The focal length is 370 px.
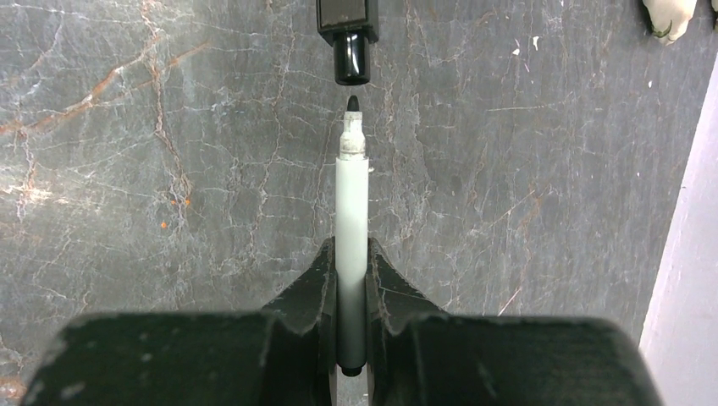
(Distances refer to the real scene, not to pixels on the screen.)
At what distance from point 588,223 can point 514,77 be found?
188 millimetres

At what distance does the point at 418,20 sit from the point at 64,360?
0.810 feet

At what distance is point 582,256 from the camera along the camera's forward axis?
1.229ft

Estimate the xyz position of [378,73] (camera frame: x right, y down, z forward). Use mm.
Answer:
(13, -80, 223)

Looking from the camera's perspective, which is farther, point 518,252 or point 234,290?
point 518,252

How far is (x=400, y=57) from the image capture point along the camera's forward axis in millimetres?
229

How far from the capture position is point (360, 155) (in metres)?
0.097

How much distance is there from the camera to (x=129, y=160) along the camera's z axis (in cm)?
16.5

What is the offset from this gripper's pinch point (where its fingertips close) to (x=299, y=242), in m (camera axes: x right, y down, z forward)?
(-0.032, 0.005, 0.064)

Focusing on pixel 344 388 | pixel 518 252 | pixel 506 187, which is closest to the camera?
pixel 344 388

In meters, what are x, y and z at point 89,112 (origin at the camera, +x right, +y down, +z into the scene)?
(-0.114, -0.039, 0.155)

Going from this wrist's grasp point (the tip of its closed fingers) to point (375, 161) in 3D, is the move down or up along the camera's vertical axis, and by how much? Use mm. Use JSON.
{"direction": "up", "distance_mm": 43}

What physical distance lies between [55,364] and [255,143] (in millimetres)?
168

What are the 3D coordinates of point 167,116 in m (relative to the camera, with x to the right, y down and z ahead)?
(-0.089, -0.041, 0.170)

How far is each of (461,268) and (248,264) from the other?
16.6 centimetres

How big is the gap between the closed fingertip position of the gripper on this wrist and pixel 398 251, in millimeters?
107

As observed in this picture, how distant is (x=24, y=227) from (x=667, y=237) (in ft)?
2.087

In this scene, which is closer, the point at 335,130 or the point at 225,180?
the point at 225,180

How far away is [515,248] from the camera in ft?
1.039

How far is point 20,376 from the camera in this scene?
0.157m

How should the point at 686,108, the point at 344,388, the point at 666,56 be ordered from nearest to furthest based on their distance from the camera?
the point at 344,388 → the point at 666,56 → the point at 686,108

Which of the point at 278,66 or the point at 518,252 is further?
the point at 518,252

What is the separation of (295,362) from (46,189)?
16.8cm

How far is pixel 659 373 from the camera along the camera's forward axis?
1.582 ft

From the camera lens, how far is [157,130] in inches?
6.64

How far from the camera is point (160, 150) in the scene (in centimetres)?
17.0

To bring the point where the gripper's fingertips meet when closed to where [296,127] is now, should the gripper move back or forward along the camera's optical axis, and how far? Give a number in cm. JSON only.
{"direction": "forward", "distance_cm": 5.3}
